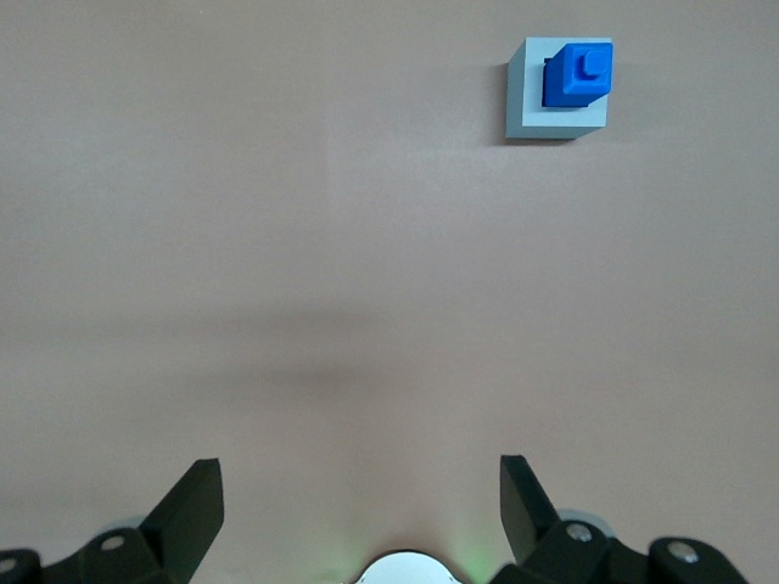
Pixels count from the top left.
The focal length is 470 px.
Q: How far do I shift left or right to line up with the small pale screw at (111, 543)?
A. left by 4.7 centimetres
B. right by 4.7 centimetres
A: A
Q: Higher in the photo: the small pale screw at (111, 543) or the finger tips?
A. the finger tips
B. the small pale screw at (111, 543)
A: A
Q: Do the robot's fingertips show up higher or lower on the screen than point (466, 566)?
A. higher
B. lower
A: A
